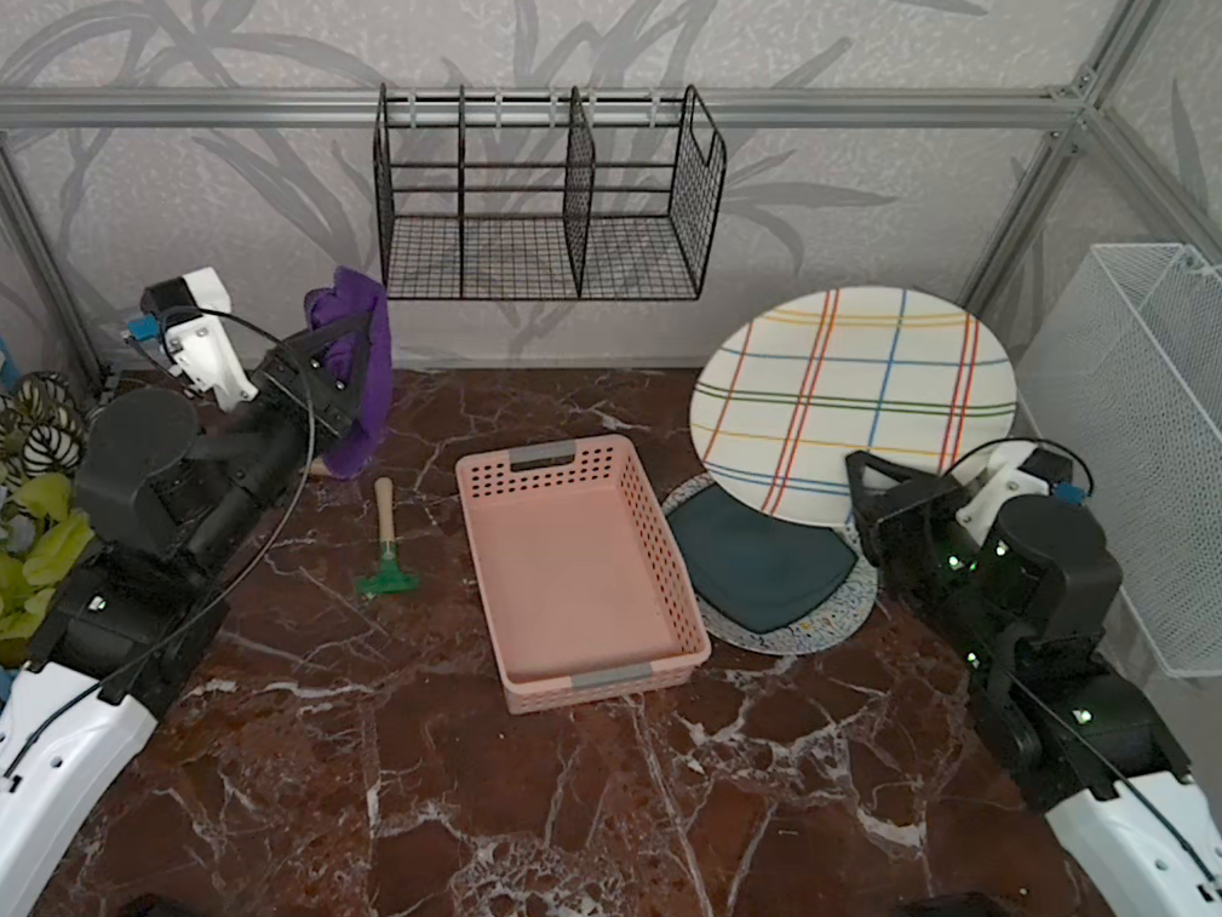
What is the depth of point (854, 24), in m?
0.919
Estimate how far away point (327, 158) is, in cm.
102.8
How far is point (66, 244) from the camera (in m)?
1.104
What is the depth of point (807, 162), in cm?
104.6
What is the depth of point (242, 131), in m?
1.005
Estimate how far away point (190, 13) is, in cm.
90.6
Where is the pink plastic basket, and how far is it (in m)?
(580, 561), 1.022 m
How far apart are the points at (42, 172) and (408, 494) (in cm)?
56.7
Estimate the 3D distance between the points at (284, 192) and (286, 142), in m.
0.066
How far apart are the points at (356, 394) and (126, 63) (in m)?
0.592
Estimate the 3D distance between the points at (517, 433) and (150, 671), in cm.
73.4
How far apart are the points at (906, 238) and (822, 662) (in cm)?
55.2
